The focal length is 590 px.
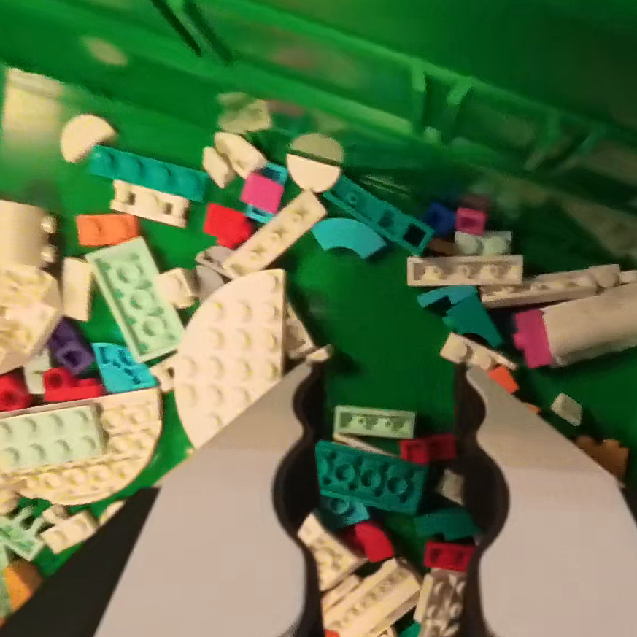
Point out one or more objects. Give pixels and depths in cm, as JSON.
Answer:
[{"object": "white half-round plate", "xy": [231, 354], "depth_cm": 17.0}, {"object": "green plastic bin", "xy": [379, 17], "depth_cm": 9.2}]

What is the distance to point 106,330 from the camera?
0.186 meters

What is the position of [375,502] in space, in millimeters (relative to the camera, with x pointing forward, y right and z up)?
(168, 17, -55)

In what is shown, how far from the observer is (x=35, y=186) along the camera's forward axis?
187 millimetres

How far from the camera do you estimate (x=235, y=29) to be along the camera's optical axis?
4.41 inches

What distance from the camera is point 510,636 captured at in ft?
0.204

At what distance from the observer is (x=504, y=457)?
0.096 metres

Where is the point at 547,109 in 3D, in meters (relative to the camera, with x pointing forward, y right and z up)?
(0.096, 0.037, 0.032)

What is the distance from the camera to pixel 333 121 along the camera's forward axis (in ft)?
0.435

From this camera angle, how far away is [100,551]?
8.2 cm

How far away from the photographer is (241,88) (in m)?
0.133
